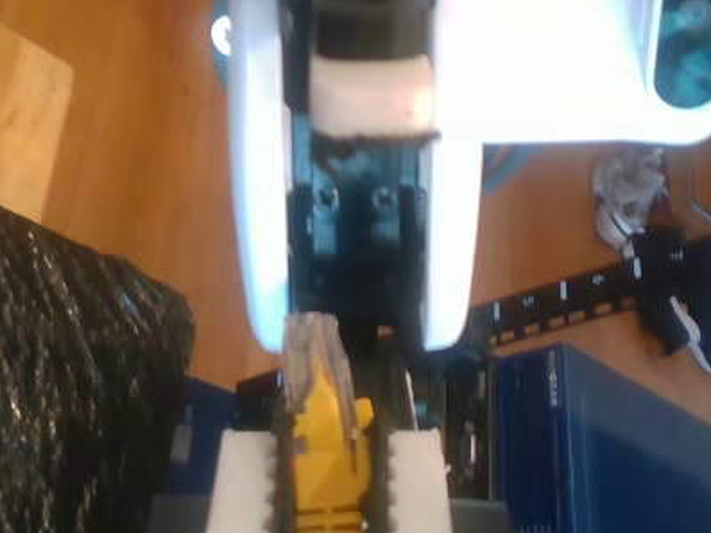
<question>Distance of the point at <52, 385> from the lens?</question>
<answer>0.58 metres</answer>
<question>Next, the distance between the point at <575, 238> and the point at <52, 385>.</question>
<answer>2.61 metres</answer>
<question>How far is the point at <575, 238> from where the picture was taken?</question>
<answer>3.07 metres</answer>
